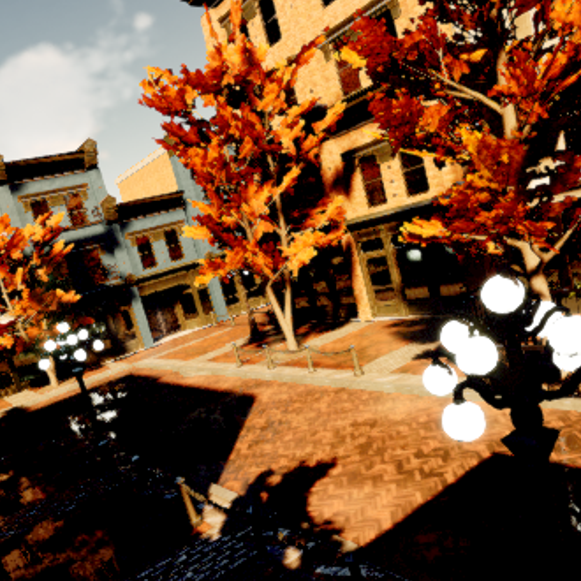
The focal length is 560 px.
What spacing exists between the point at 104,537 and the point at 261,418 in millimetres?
5663

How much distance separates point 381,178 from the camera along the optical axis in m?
20.9

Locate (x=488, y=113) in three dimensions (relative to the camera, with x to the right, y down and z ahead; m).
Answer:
(4.04, -3.62, 12.76)

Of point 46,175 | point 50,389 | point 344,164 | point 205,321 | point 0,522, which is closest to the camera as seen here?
point 0,522

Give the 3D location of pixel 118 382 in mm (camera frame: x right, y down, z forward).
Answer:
(-7573, 4088, 23656)

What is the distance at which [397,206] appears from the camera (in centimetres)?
2055

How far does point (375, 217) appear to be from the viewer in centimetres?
2076

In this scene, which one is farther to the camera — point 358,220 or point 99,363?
point 99,363

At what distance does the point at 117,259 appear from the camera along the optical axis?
30.1m

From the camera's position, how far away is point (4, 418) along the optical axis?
22.3 metres

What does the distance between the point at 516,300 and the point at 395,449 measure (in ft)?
24.7

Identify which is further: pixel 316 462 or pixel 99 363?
pixel 99 363

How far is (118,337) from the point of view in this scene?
30.0m

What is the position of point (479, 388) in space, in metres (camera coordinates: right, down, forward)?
(1.14, 0.62, 3.59)

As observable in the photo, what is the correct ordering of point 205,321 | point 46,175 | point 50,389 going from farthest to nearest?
point 205,321
point 46,175
point 50,389

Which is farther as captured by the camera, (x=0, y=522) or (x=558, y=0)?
(x=0, y=522)

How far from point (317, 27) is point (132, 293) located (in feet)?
53.4

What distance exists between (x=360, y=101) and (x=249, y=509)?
15866 mm

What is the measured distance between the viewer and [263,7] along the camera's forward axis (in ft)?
75.5

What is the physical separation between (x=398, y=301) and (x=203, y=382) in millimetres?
7786

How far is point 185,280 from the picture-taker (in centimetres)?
3271

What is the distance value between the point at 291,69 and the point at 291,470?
13.4 metres

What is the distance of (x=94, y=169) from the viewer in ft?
97.5
